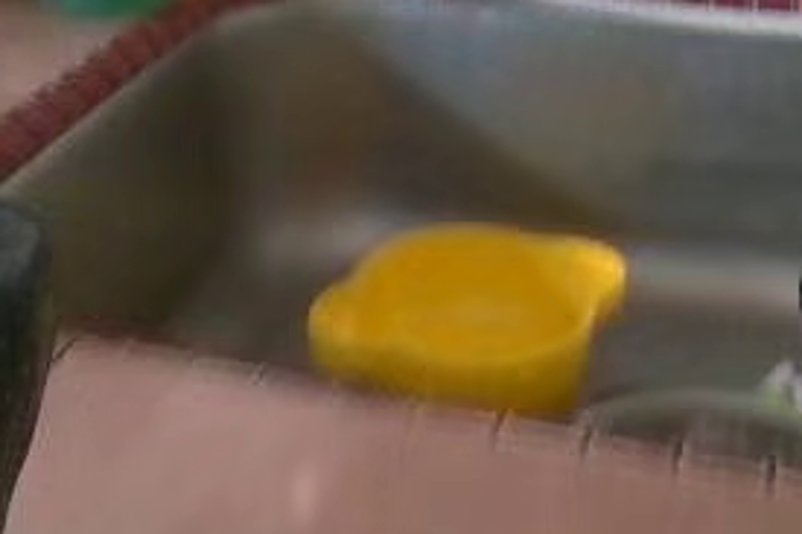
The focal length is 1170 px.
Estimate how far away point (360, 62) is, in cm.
59.3
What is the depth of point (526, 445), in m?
0.257
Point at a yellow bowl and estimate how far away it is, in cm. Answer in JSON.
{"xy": [479, 313], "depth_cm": 52.0}
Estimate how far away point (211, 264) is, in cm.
57.1
